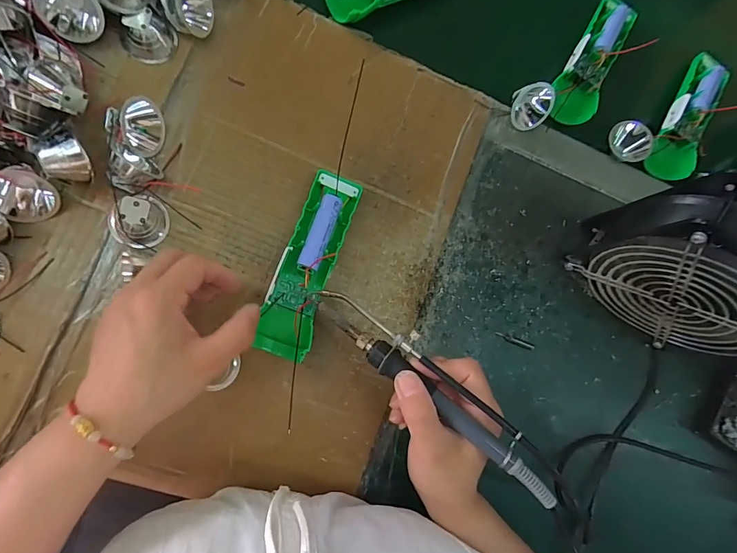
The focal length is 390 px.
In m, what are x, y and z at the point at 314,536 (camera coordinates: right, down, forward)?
(-0.032, 0.153, 0.222)

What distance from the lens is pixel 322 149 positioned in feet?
1.15

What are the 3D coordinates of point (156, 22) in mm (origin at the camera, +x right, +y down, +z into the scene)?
(-168, -201, 310)

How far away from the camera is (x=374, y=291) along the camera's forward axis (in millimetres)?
350

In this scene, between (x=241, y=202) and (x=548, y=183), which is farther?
(x=548, y=183)

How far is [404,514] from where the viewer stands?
270 millimetres

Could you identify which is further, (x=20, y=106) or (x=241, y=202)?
(x=241, y=202)

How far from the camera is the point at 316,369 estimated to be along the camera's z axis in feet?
1.09

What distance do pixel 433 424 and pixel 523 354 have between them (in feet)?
0.55

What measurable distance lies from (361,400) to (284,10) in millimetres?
349

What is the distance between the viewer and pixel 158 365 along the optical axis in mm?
215

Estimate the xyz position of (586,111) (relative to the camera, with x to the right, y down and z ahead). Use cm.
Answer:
(20.7, -15.7, 38.8)

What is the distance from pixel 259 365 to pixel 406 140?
9.45 inches

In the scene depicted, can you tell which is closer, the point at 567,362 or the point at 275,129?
the point at 275,129

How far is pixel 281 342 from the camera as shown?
1.031 feet

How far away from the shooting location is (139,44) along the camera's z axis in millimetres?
310

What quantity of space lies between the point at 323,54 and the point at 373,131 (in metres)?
0.08

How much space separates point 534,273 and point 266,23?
13.17 inches

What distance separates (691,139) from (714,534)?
0.37 metres

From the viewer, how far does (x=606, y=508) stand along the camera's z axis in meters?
0.36

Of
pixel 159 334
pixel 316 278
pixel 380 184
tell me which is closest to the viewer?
pixel 159 334

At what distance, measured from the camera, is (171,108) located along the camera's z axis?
32.5cm

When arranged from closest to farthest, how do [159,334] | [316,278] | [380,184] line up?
[159,334]
[316,278]
[380,184]
